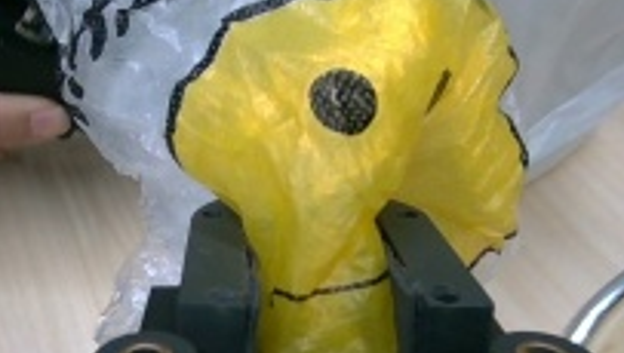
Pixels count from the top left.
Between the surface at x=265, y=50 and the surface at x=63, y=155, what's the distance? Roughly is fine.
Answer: roughly 0.28 m
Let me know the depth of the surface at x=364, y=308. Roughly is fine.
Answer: roughly 0.09 m
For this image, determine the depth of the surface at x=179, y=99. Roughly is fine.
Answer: roughly 0.09 m
